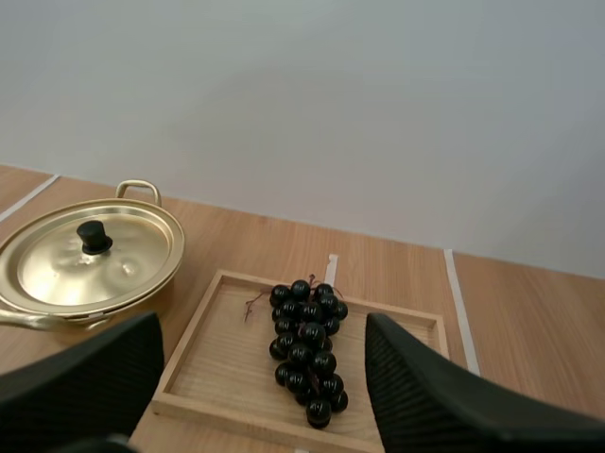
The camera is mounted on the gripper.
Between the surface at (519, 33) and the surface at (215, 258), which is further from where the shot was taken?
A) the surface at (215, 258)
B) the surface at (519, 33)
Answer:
A)
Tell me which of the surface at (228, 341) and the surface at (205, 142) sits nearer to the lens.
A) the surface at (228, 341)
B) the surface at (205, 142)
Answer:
A)
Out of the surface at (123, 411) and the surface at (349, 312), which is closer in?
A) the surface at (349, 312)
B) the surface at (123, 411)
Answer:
B)
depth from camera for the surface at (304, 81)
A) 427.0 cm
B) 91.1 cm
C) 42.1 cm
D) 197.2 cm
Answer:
C)
